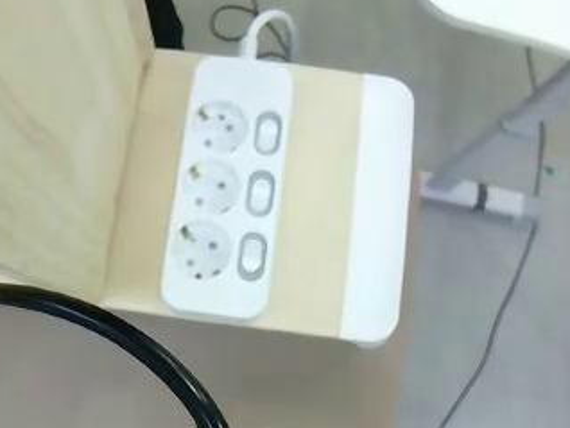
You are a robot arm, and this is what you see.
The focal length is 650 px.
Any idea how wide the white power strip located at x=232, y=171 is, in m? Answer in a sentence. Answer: From the image, the width of the white power strip located at x=232, y=171 is estimated at 0.069 m.
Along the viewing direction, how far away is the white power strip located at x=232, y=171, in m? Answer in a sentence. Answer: The estimated depth of the white power strip located at x=232, y=171 from the camera is 0.416 m.
